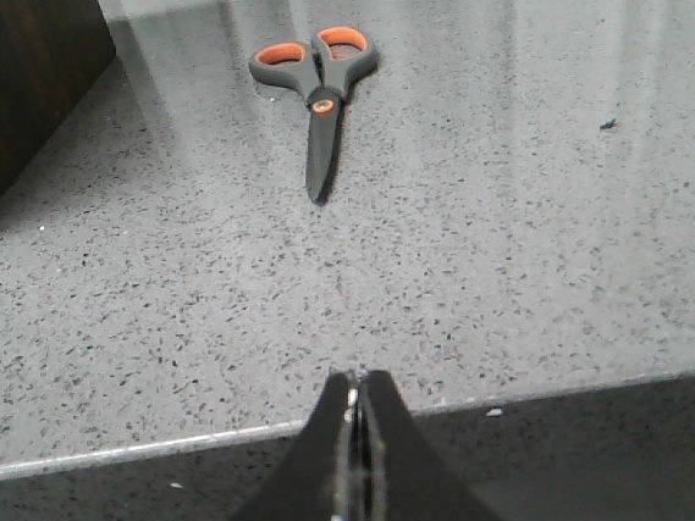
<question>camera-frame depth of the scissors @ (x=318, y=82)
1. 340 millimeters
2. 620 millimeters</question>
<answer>1</answer>
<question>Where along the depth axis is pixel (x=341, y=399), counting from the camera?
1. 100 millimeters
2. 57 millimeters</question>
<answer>1</answer>
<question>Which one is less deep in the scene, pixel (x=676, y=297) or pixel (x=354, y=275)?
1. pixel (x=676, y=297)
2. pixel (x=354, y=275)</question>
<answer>1</answer>
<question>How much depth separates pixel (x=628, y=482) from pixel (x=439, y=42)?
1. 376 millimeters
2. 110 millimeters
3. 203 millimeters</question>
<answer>3</answer>
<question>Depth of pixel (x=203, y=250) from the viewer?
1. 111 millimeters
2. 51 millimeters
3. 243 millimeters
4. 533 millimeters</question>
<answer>3</answer>
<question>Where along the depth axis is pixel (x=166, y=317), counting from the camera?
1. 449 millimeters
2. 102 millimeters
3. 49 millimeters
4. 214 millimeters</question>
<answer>4</answer>
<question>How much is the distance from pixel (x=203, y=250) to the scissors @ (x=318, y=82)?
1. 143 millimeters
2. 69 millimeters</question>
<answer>1</answer>
